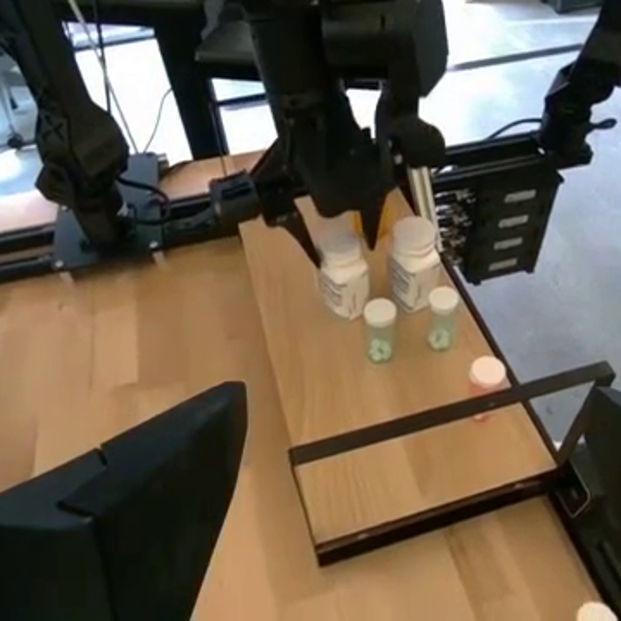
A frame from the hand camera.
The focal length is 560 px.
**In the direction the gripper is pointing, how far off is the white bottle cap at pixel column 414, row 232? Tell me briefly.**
About 39.7 centimeters along the axis.

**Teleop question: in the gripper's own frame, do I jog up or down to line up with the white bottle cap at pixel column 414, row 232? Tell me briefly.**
Shift down.

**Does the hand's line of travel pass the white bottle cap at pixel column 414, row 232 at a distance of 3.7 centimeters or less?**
no

